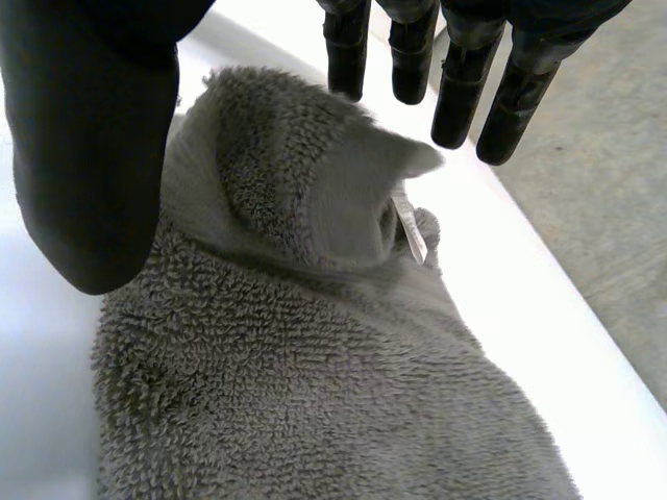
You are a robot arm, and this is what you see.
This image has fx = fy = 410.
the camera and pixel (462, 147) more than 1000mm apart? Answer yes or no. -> No.
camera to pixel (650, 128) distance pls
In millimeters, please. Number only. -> 555
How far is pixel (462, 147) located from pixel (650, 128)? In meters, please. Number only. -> 0.249
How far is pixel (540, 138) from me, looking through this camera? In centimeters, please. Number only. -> 66.1
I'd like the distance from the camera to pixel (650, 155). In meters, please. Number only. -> 0.550
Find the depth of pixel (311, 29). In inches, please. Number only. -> 19.2
